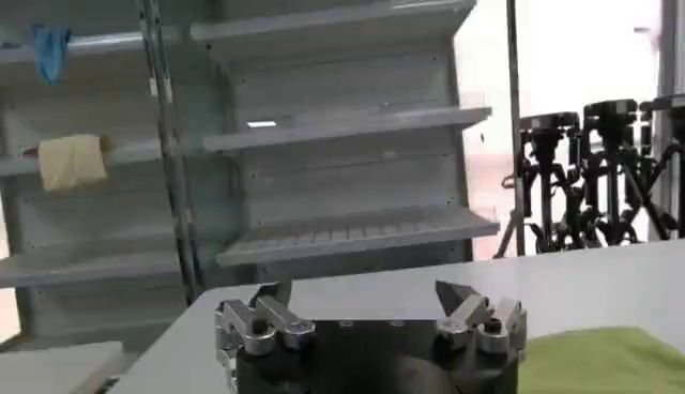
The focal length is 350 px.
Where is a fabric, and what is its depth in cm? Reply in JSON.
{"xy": [70, 155], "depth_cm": 106.8}
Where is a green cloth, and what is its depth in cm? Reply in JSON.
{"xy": [605, 360], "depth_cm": 31.2}
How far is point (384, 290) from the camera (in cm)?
55.5
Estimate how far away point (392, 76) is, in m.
1.440
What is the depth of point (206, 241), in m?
1.073
